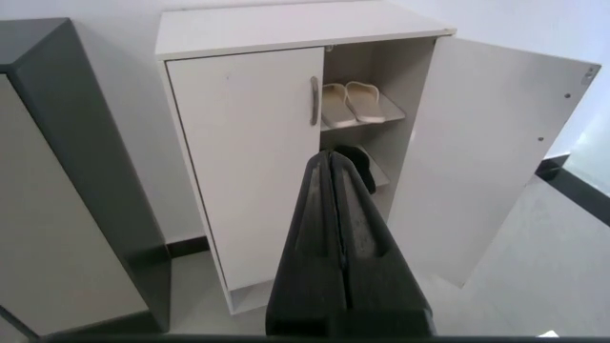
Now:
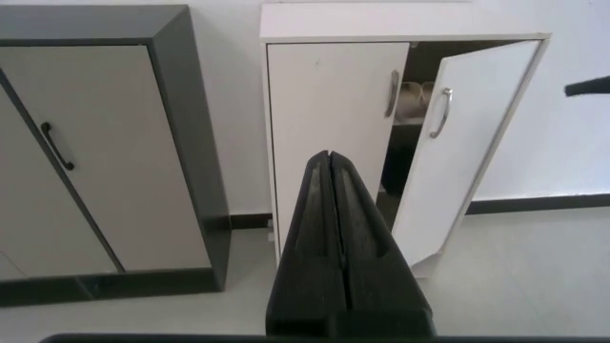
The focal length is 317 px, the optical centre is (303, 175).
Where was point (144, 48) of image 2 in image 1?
[5, 76]
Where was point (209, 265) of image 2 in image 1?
[145, 307]
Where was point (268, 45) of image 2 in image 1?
[166, 62]
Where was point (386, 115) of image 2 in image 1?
[312, 123]
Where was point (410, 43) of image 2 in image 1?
[324, 47]
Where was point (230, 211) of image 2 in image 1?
[166, 240]
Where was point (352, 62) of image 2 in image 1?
[265, 72]
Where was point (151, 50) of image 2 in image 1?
[13, 78]
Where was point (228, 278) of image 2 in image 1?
[172, 315]
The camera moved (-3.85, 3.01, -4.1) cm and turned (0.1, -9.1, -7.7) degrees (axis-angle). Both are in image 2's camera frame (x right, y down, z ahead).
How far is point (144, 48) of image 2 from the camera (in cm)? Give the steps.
In image 1: (5, 76)
Lens distortion: small
Without the rotation = (5, 76) rotated by (-0.1, 9.1, 7.7) degrees = (101, 57)
Parallax in x = 101 - 144 = -43 px
Pixels from centre = 101 - 303 = -202 px
Depth = (focal length * move right - pixels from centre * move ahead) / parallax = (317 * (-3.85) - (-202) * (-4.1)) / (-43) = (-1220.45 - 828.2) / (-43) = -2048.65 / (-43) = 47.6 cm
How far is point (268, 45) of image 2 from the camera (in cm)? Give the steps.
In image 1: (166, 62)
Lens distortion: small
Without the rotation = (166, 62) rotated by (-0.1, 9.1, 7.7) degrees = (237, 55)
Parallax in x = 237 - 268 = -31 px
Pixels from centre = 237 - 303 = -66 px
Depth = (focal length * move right - pixels from centre * move ahead) / parallax = (317 * (-3.85) - (-66) * (-4.1)) / (-31) = (-1220.45 - 270.6) / (-31) = -1491.05 / (-31) = 48.1 cm
